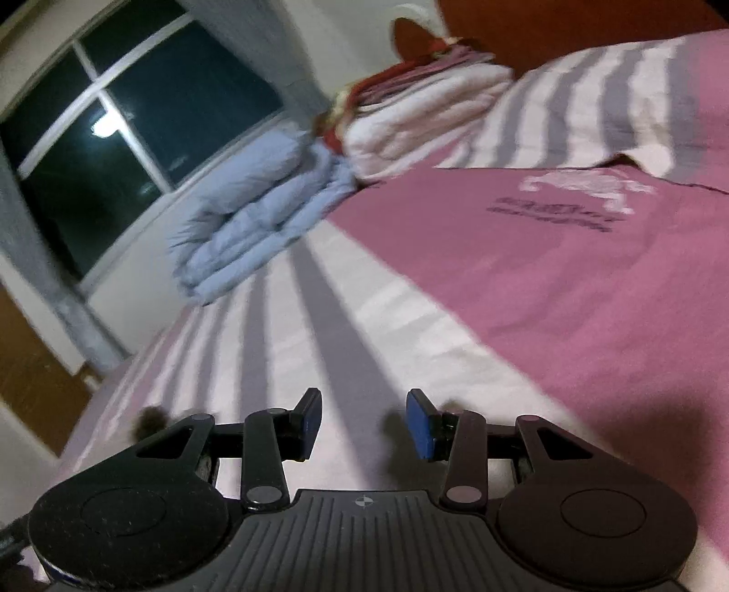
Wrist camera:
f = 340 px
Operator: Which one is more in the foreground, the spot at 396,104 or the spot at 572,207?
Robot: The spot at 572,207
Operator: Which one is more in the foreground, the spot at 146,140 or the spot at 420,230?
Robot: The spot at 420,230
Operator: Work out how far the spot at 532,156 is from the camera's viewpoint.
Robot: ~390 mm
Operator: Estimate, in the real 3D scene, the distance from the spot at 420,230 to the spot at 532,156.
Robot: ~199 mm
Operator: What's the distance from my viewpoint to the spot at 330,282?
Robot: ~436 mm
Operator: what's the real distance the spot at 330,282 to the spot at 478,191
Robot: ~228 mm
